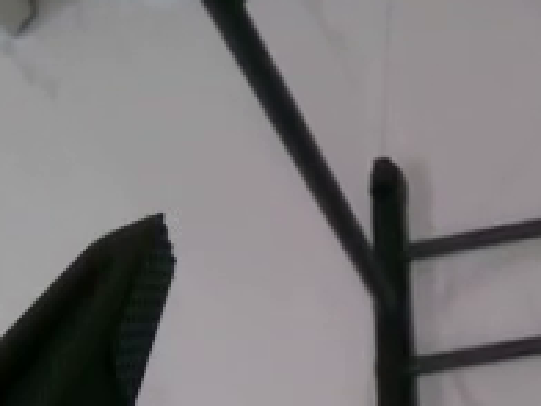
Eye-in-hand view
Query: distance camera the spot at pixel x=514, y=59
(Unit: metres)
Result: 1.096 m
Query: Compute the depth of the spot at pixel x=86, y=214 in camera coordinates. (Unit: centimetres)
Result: 120.7 cm
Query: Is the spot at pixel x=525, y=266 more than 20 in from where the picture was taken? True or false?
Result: true
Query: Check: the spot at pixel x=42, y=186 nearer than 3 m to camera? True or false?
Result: true
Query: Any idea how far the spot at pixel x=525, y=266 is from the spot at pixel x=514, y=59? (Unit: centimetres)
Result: 30.2 cm
